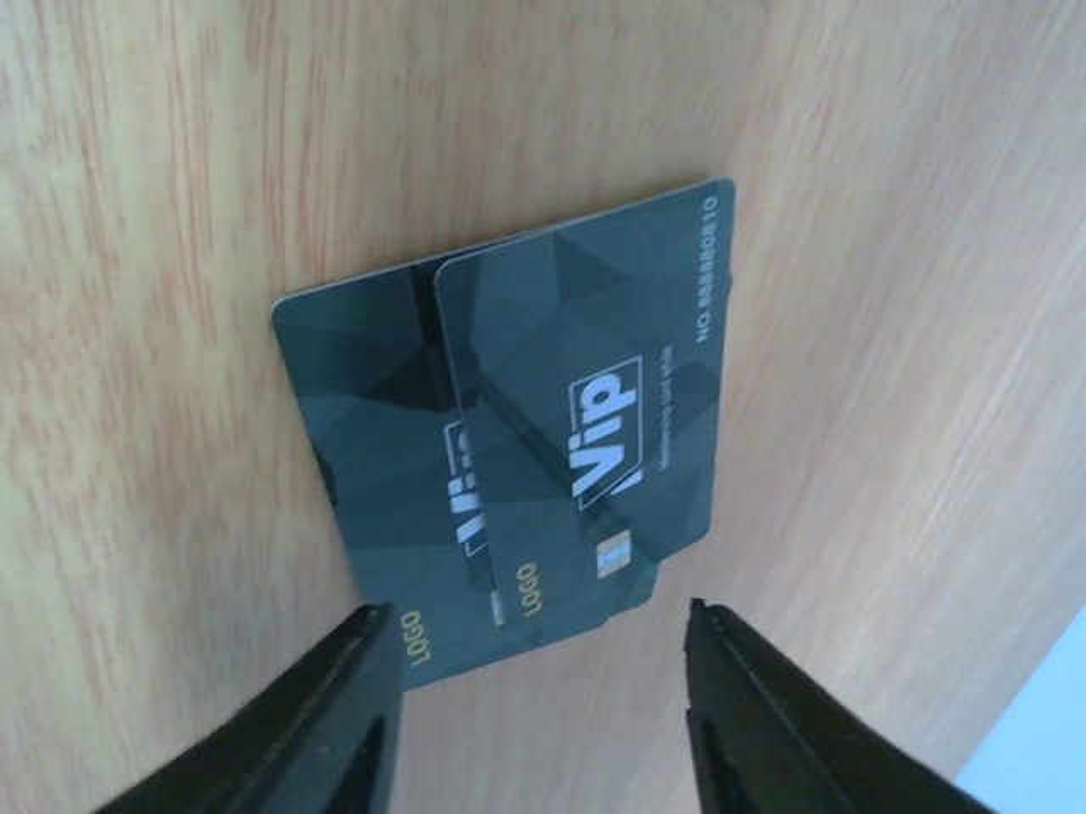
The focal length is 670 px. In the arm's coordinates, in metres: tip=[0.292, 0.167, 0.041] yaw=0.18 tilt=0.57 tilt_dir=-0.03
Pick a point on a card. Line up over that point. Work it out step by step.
Card: pixel (582, 323)
Where the gripper would land: (453, 520)
Offset right in the picture ≈ 0.025 m
Offset up in the picture ≈ 0.032 m
Picture right, in the arm's axes = (cos(yaw), sin(yaw)) = (cos(0.18), sin(0.18)) = (0.984, 0.179)
Picture up, in the arm's axes = (-sin(yaw), cos(yaw)) = (-0.179, 0.984)
Move = offset right × picture right + offset up × picture up = 0.025 × (0.984, 0.179) + 0.032 × (-0.179, 0.984) = (0.019, 0.036) m
New position = tip + move = (0.292, 0.167) + (0.019, 0.036) = (0.311, 0.203) m
Distance to move = √(0.019² + 0.036²) = 0.041 m
Lined up to begin with (within 0.02 m)? 0.041 ≥ 0.02, so no
